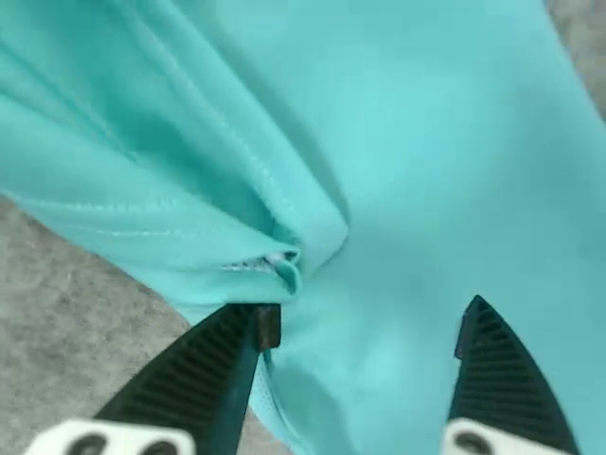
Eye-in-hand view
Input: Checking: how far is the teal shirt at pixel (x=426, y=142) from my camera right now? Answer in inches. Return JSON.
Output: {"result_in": 4.5}
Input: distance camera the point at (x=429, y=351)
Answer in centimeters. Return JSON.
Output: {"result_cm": 14.3}
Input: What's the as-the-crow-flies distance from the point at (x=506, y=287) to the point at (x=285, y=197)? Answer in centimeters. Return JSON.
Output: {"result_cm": 7.3}
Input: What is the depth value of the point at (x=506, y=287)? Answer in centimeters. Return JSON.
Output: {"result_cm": 13.2}
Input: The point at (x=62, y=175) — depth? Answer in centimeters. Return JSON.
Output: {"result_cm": 9.8}
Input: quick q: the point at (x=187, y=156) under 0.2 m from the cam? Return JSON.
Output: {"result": true}
